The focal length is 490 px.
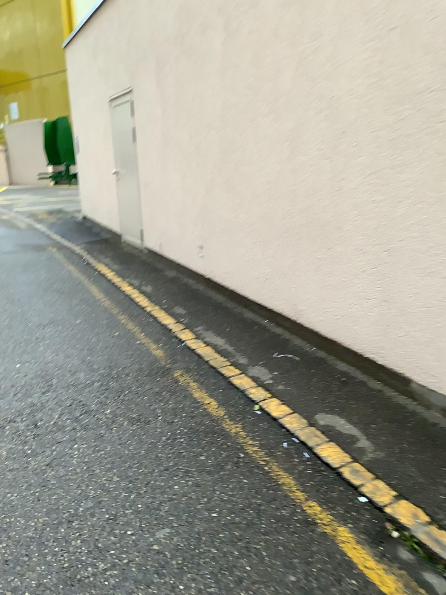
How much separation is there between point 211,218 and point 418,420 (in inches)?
112

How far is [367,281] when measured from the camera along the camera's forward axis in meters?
2.97

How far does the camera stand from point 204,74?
4.53 metres

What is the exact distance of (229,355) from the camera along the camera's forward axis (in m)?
3.50

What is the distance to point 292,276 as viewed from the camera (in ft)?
12.1

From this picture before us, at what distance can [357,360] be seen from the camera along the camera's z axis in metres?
3.19

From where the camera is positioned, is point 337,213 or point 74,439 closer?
point 74,439

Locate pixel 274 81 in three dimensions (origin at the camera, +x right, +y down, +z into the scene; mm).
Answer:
(374, -1505, 3543)

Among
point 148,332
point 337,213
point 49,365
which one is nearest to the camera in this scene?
point 337,213

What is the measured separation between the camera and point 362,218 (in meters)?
2.94

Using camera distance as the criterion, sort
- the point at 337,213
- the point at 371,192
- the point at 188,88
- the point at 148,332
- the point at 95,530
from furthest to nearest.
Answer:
the point at 188,88
the point at 148,332
the point at 337,213
the point at 371,192
the point at 95,530

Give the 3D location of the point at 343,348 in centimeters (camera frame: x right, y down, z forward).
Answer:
(81, 38, 329)

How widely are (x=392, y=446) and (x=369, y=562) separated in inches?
27.7

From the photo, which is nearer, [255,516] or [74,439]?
[255,516]

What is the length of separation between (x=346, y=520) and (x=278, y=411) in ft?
2.78

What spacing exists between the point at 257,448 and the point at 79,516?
90 centimetres

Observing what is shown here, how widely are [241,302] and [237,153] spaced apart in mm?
1320

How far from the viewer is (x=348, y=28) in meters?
2.82

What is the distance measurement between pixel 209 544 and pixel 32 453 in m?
1.03

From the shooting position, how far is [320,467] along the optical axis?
2.29 metres

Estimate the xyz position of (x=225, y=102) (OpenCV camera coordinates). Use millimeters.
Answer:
(29, -1623, 4246)

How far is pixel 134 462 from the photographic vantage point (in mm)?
2328

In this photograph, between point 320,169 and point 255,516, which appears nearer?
point 255,516
